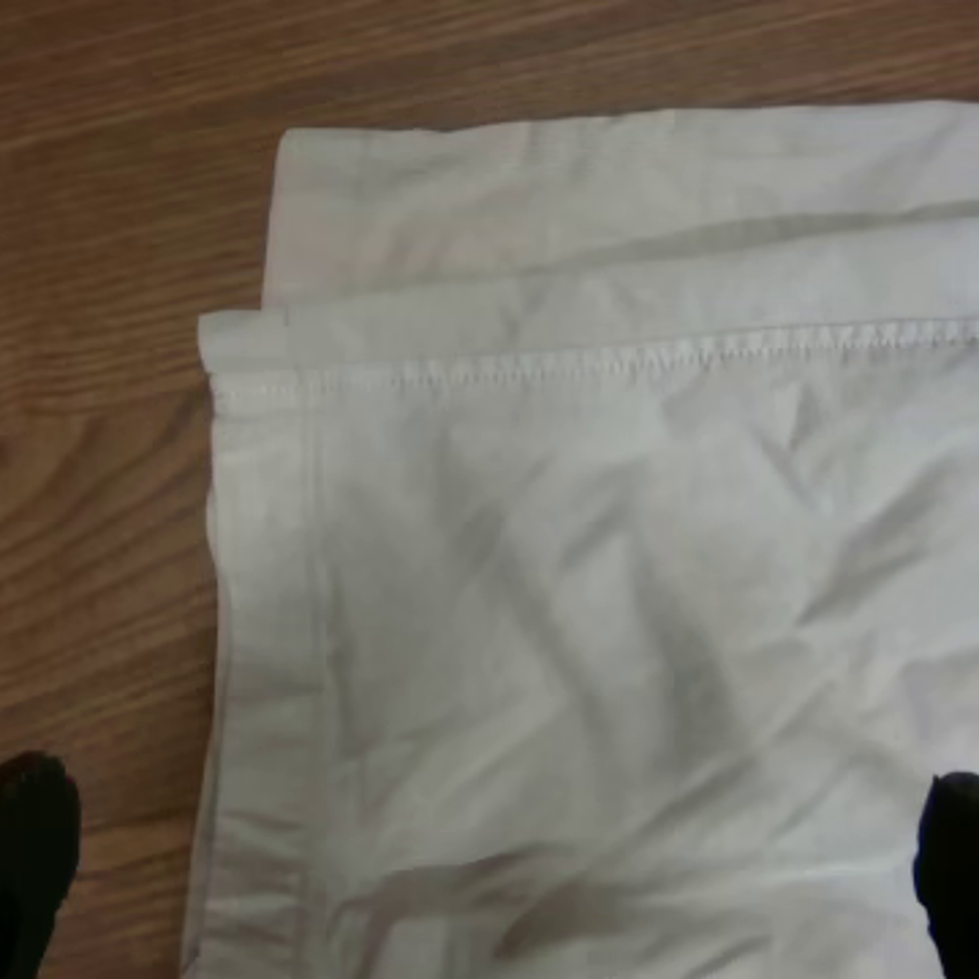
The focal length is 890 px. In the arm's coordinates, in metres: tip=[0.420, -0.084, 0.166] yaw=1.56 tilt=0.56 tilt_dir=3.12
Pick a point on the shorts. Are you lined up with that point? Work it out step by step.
Shorts: pixel (800, 547)
Spot straight below the gripper: (494, 663)
Gap right in the image ≈ 0.093 m
Gap up in the image ≈ 0.036 m
Image right, in the arm's axes = (cos(yaw), sin(yaw)) = (cos(1.56), sin(1.56)) = (0.011, 1.000)
Image up, in the arm's axes = (-sin(yaw), cos(yaw)) = (-1.000, 0.011)
Move = gap right × image right + gap up × image up = 0.093 × (0.011, 1.000) + 0.036 × (-1.000, 0.011) = (-0.035, 0.093) m
Target = tip + move = (0.420, -0.084) + (-0.035, 0.093) = (0.385, 0.009) m
Distance to move = √((-0.035)² + 0.093²) = 0.099 m
Lined up (within 0.02 m)? 0.099 ≥ 0.02, so no
